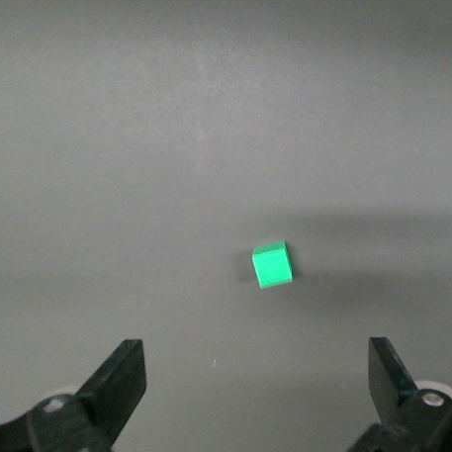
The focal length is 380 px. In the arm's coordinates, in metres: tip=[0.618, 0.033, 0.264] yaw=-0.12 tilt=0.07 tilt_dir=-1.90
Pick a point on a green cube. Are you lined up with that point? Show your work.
Green cube: at (271, 259)
Going straight down, the gripper lands at: (276, 237)
Gap right in the picture ≈ -0.004 m
Gap up in the picture ≈ -0.017 m
Picture right, in the arm's axes = (cos(yaw), sin(yaw)) = (cos(-0.12), sin(-0.12)) = (0.993, -0.120)
Picture up, in the arm's axes = (-sin(yaw), cos(yaw)) = (0.120, 0.993)
Move = gap right · picture right + gap up · picture up = -0.004 · (0.993, -0.120) + (-0.017) · (0.120, 0.993) = (-0.006, -0.016) m
Target = tip + move = (0.618, 0.033) + (-0.006, -0.016) = (0.612, 0.017) m
Length of the move = √((-0.006)² + (-0.016)²) = 0.017 m
Lined up (within 0.02 m)? 0.017 < 0.02, so yes
